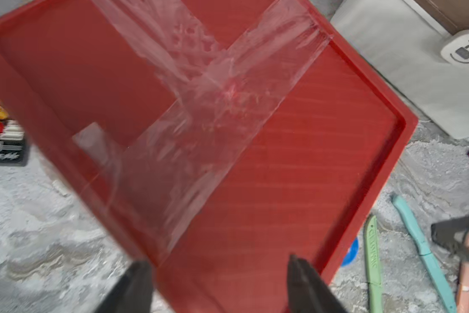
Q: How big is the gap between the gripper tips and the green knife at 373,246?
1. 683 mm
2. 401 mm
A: 2.
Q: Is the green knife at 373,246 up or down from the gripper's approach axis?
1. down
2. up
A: 1.
